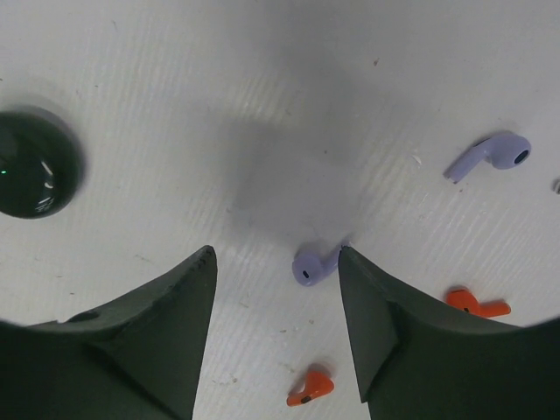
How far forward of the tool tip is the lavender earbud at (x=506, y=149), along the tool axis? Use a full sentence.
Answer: The forward distance from the fingertips along the gripper's axis to the lavender earbud at (x=506, y=149) is 2.9 cm.
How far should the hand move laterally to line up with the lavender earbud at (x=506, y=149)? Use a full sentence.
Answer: The sideways correction needed to align the end effector with the lavender earbud at (x=506, y=149) is 9.6 cm to the right.
